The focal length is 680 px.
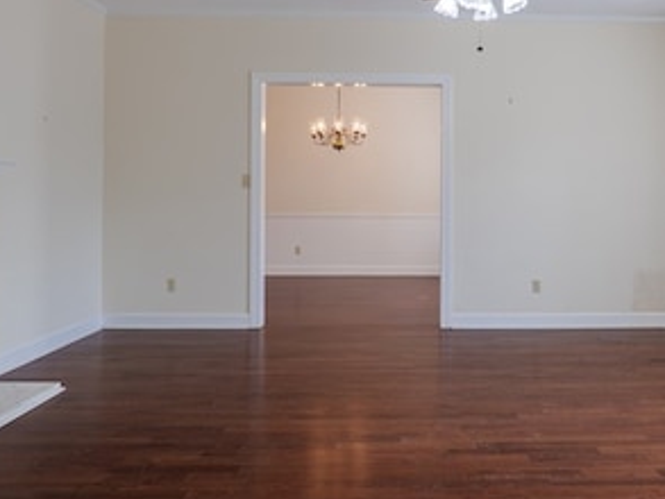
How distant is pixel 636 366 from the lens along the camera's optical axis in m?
4.45

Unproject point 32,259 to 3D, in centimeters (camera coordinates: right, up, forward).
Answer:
(-203, -5, 498)

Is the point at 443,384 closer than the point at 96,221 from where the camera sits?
Yes

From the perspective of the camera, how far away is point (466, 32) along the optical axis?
561 cm

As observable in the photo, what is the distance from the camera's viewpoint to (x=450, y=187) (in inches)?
226

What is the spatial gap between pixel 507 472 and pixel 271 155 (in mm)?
7761

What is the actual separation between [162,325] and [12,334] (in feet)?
4.74

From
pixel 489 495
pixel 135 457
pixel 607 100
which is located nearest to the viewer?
pixel 489 495

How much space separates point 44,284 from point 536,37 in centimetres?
435

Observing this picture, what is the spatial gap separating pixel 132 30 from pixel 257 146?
4.81ft

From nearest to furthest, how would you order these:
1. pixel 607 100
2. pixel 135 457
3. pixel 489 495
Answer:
pixel 489 495, pixel 135 457, pixel 607 100

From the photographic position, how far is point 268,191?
33.4 feet

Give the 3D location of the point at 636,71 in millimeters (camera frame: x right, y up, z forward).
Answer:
(2673, 1561, 5535)

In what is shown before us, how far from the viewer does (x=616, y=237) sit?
5.67m

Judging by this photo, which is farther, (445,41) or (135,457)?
(445,41)

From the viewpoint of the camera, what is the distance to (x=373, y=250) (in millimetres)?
9977

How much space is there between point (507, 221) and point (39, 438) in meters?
3.83

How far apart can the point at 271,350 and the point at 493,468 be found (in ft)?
8.44

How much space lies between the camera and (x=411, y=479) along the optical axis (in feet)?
9.36

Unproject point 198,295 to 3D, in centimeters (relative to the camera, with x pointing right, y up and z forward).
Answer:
(-111, -38, 606)

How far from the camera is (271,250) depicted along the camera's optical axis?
33.2 ft

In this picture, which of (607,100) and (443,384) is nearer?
(443,384)

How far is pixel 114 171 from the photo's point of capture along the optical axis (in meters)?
6.01
